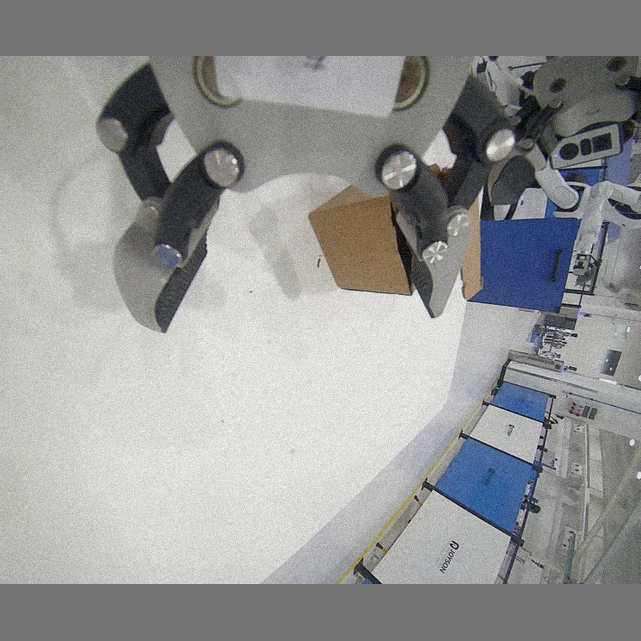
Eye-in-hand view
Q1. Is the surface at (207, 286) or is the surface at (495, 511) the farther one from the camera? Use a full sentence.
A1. Comparing the surface at (495, 511) and the surface at (207, 286), the more distant object is the surface at (495, 511).

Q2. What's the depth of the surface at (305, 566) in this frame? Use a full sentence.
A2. The surface at (305, 566) has a depth from the camera of 172.2 centimeters.

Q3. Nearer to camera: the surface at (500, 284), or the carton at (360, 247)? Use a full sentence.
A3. In this photo, of the surface at (500, 284) and the carton at (360, 247), the one closer to the camera is the carton at (360, 247).

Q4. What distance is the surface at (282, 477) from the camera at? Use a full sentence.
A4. Relative to the camera, the surface at (282, 477) sits at a depth of 27.1 centimeters.

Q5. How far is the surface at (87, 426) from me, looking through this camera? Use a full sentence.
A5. In camera coordinates, the surface at (87, 426) has a depth of 14.4 centimeters.

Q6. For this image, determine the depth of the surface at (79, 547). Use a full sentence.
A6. The distance from the camera to the surface at (79, 547) comes out to 15.1 centimeters.

